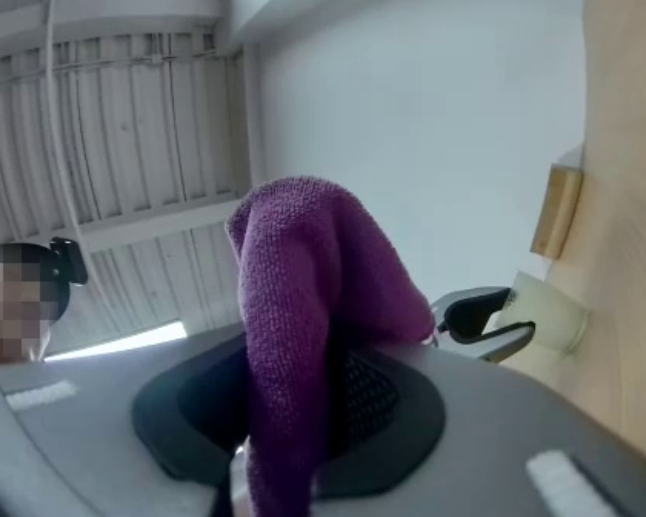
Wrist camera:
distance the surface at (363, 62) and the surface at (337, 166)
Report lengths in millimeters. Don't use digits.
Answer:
Five hundred one millimetres.
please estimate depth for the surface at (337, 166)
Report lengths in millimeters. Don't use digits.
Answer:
One thousand ninety-nine millimetres.
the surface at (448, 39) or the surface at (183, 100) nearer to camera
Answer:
The surface at (448, 39).
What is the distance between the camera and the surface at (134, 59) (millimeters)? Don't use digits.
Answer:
Nine hundred twenty millimetres.
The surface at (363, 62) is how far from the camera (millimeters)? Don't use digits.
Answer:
Seven hundred forty-one millimetres.
